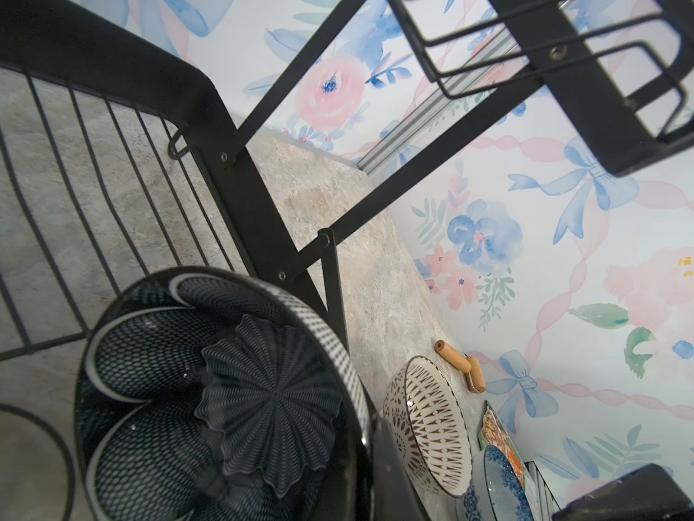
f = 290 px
How far do you have to raise or lower the gripper, in its own frame, to point straight at the dish rack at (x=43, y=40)? In cm, please.
Answer: up by 11.8 centimeters
How far do I shift left or right to line up with the dish rack? In cm, please.
Answer: left by 17.0 centimeters
How far left or right should I steer the arm to line up with the lattice bowl at (x=421, y=409)? In cm, please.
Answer: right by 6.2 centimeters
